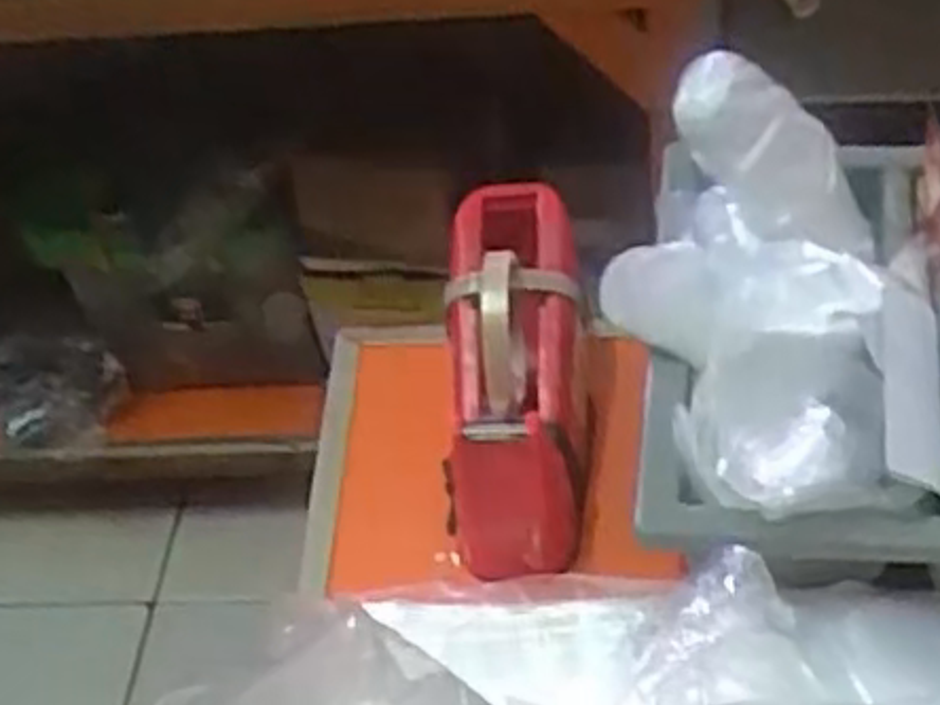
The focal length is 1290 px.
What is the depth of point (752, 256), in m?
0.589
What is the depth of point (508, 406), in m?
0.641
